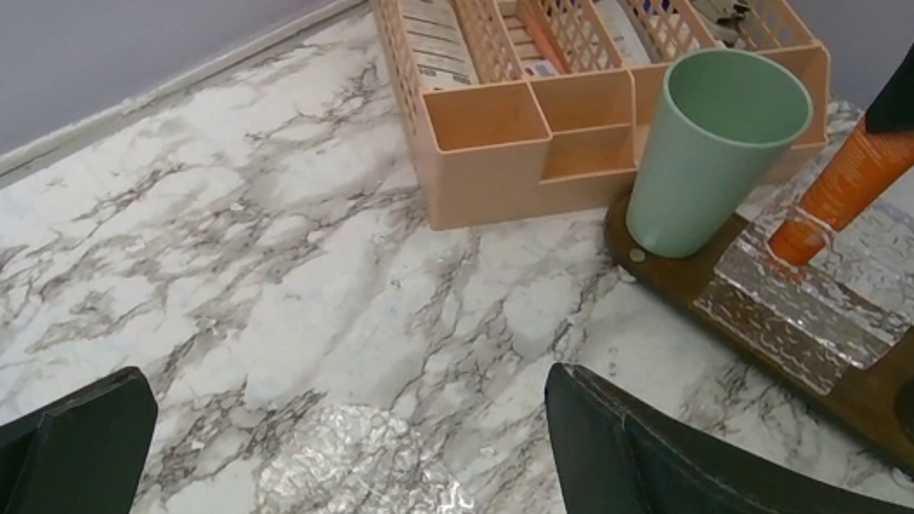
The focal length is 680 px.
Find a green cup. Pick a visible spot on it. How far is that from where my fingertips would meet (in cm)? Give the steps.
Where the fingertips would meet: at (347, 380), depth ≈ 14.9 cm
Green cup: at (731, 113), depth ≈ 45.5 cm
Ahead = object depth - fingertip depth = 45.5 - 14.9 = 30.6 cm
Right of the fingertips ≈ 24.3 cm
Down from the fingertips ≈ -14.1 cm
Straight-line distance = √(ahead² + right² + down²) = √(30.6² + 24.3² + (-14.1)²) = 41.5 cm
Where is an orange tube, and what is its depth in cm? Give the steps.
Pixel: (869, 160)
Edges: (827, 166), (864, 208)
Size in the image = √((864 - 827)² + (208 - 166)²) = 56 px
True size ≈ 3.2 cm
Depth = focal length × true size / size in the image = 680 × 3.2 / 56 = 38.9 cm
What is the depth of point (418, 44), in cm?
62.8
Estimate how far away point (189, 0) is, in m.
0.617
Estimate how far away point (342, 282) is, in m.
0.520
